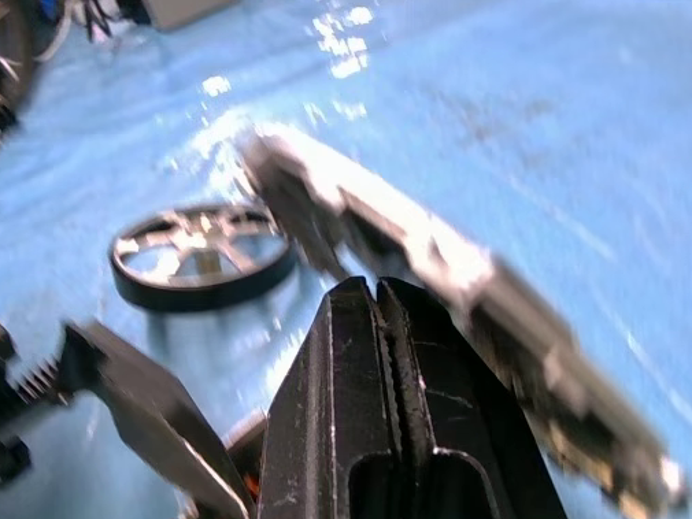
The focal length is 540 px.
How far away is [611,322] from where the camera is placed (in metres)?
0.189

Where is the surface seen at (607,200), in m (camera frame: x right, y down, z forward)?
(0.112, -0.025, 0.238)

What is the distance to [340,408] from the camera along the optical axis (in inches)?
2.52

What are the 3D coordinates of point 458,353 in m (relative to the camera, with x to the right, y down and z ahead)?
(0.015, 0.013, 0.073)

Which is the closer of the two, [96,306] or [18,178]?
[96,306]

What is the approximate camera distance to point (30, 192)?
0.418 metres

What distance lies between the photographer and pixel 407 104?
1.186 feet

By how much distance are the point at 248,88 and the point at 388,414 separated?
17.61 inches

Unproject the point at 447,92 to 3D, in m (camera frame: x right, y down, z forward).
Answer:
(0.067, -0.111, 0.360)

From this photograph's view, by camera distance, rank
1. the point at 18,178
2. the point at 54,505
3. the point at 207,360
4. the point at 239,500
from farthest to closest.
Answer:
the point at 18,178, the point at 207,360, the point at 54,505, the point at 239,500

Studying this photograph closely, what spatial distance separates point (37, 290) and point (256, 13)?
0.526 meters

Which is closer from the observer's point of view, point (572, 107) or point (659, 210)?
point (659, 210)

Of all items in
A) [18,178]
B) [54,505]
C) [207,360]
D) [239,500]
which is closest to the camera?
[239,500]

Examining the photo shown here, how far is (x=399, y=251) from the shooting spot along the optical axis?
0.084 m

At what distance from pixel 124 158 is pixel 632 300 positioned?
0.369 m

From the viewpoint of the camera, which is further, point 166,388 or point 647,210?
point 647,210

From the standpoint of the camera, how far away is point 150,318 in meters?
0.253

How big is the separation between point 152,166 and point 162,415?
11.77 inches

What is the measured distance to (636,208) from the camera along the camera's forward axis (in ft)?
0.754

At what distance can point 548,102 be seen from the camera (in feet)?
1.036

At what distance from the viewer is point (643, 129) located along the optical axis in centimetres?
27.2

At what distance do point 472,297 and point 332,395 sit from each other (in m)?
0.023

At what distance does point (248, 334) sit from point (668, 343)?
15.2cm
